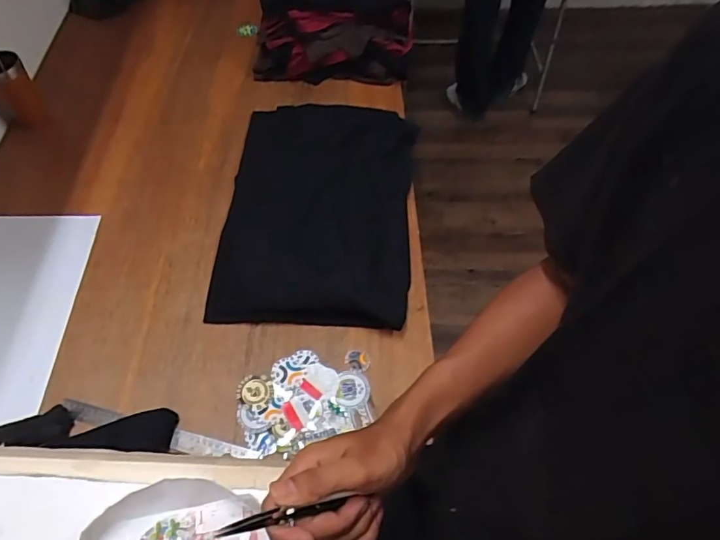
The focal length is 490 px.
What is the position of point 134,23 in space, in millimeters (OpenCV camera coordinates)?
(-572, -625, 1193)

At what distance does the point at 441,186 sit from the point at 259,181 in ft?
4.084

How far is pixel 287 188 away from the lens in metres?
0.991

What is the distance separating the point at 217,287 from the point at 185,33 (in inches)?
29.20

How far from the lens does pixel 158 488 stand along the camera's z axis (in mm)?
485

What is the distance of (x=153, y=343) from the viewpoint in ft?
2.598

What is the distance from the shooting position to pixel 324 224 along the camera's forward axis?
96.0 centimetres

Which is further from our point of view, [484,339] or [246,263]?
[246,263]

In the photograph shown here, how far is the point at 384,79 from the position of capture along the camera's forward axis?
3.836 feet

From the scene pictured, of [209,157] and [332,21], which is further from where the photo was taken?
[332,21]

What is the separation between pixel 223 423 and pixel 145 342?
7.90 inches

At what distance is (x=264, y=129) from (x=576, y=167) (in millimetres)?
753

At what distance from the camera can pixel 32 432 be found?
669 millimetres

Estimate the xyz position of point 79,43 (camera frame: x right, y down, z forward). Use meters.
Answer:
(-0.666, -0.539, 1.108)

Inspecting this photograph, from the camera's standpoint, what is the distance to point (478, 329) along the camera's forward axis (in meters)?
0.469

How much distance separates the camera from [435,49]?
8.014ft

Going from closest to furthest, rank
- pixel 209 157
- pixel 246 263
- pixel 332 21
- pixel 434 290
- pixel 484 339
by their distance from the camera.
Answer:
pixel 484 339 → pixel 246 263 → pixel 209 157 → pixel 332 21 → pixel 434 290

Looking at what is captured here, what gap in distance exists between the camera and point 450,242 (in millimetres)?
1954

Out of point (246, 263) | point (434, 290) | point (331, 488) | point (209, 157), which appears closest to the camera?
point (331, 488)

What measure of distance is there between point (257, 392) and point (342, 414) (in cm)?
13.6

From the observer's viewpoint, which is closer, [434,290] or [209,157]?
[209,157]

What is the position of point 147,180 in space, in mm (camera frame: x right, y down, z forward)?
(-438, -185, 972)

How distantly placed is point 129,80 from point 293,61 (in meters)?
0.401
